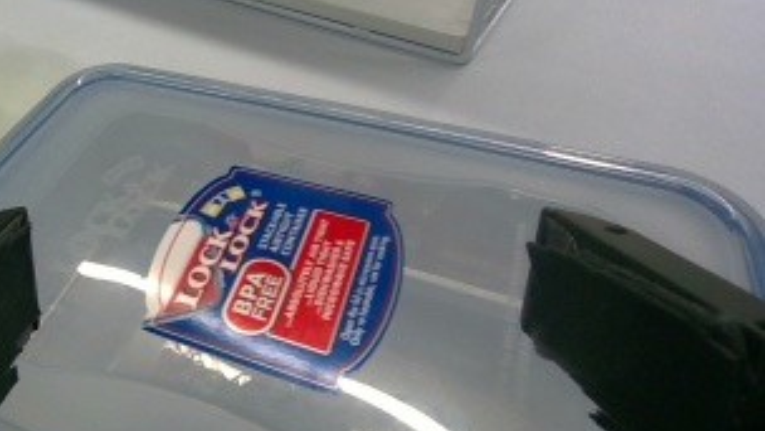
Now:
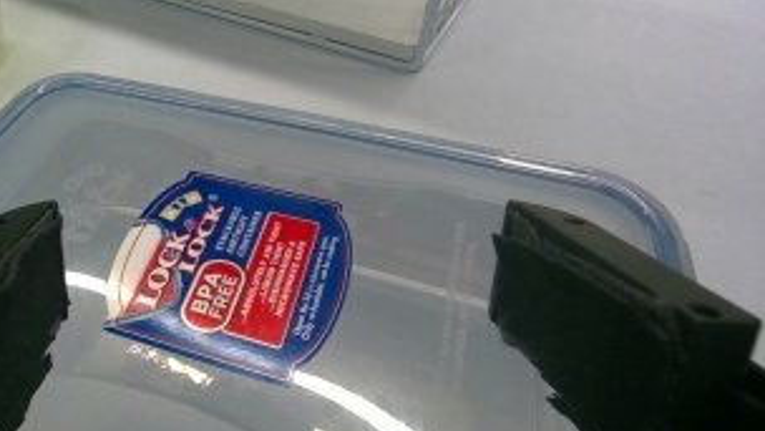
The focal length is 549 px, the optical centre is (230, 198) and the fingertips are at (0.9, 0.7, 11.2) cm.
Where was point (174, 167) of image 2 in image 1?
[216, 161]
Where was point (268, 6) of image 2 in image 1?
out of view
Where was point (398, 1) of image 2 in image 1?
out of view
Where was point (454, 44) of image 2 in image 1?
[505, 34]
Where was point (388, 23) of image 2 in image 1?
[435, 14]
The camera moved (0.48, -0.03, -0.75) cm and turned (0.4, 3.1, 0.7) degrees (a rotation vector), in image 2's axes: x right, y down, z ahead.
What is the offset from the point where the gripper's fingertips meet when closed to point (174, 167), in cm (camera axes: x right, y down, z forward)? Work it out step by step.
Match in image 1: (216, 161)
Lens distortion: small, but the point shifts too little to triangulate reliably
Depth ≈ 25.8 cm
Right of the camera = (x - centre x) * depth / focal length = (174 - 230) * 25.8 / 549 = -2.6 cm
Down from the camera = (y - centre y) * depth / focal length = (167 - 198) * 25.8 / 549 = -1.5 cm
From the fingertips = (right, down, depth) - fingertips = (-2.6, -1.5, 25.8) - (0.9, 0.7, 11.2) = (-3.5, -2.2, 14.6) cm
Between the fingers? no
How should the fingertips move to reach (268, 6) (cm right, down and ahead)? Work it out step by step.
Match in image 1: out of view, so can't triangulate
Depth ≈ 32.7 cm
Right of the camera = (x - centre x) * depth / focal length = (268 - 230) * 32.7 / 549 = 2.3 cm
Down from the camera = (y - centre y) * depth / focal length = (6 - 198) * 32.7 / 549 = -11.4 cm
From the fingertips = (right, down, depth) - fingertips = (2.3, -11.4, 32.7) - (0.9, 0.7, 11.2) = (1.4, -12.1, 21.5) cm
Between the fingers? no
